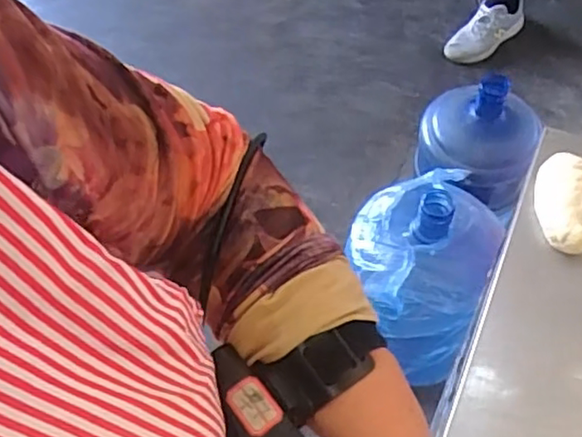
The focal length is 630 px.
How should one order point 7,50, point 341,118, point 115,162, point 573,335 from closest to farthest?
point 7,50
point 115,162
point 573,335
point 341,118

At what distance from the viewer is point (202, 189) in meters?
0.34

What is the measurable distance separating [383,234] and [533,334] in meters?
0.53

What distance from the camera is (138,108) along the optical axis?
29.5cm

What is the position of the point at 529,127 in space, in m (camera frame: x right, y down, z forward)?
(0.435, -0.166, 1.120)

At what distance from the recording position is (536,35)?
1.76 metres

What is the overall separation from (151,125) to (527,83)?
5.250 ft

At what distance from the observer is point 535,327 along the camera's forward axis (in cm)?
53.2

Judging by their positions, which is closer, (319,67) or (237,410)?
(237,410)

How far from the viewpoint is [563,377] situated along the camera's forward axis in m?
0.50

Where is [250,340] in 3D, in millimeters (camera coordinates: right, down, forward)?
(-21, 65, 339)

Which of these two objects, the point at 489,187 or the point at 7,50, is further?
the point at 489,187

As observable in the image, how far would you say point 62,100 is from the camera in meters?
0.25

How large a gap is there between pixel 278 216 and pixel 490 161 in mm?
899

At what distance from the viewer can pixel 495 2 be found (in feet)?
5.73

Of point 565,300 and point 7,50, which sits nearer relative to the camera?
point 7,50

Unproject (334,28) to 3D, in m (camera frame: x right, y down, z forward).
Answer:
(0.132, -0.563, 1.852)

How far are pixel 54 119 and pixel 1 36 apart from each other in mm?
34

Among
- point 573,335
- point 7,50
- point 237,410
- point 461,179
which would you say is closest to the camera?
point 7,50

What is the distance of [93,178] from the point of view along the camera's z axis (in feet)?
0.86

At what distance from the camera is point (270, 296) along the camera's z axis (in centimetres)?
33.3

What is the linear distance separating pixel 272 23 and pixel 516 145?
0.99 m
